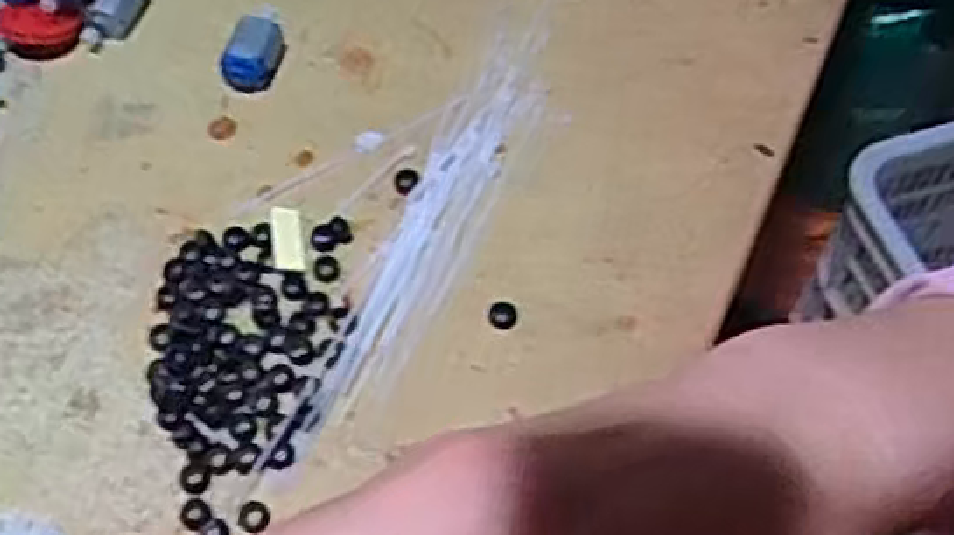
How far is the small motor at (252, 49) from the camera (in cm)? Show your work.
Edges: (271, 17), (235, 90)
True size ≈ 3.2 cm
Size in pixels = sqrt((271 - 235)^2 + (90 - 17)^2) = 81 px
Focal length ≈ 1180 px
Distance = focal length * true size / size in pixels = 1180 * 3.2 / 81 = 46.6 cm
